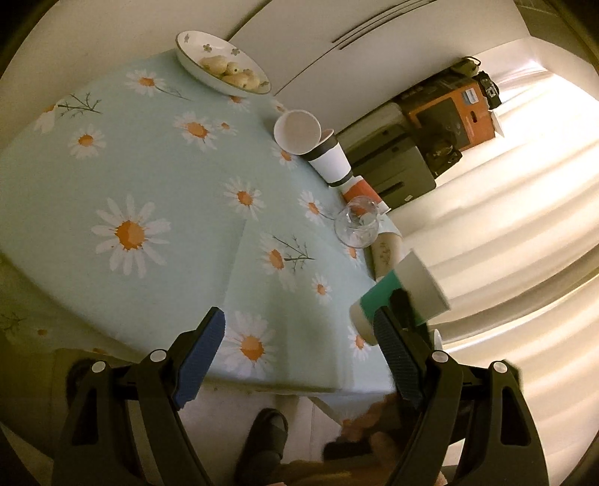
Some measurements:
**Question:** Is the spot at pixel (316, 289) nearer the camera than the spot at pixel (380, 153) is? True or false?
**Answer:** True.

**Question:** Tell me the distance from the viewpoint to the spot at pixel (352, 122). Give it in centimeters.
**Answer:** Roughly 138.9 centimeters.

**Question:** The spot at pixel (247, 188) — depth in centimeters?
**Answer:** Roughly 25.3 centimeters.

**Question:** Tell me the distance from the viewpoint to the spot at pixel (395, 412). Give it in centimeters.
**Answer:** Roughly 15.9 centimeters.

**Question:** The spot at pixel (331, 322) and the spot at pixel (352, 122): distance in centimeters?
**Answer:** Roughly 151.2 centimeters.

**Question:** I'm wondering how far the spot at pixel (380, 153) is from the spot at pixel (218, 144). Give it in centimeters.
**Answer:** Roughly 113.6 centimeters.

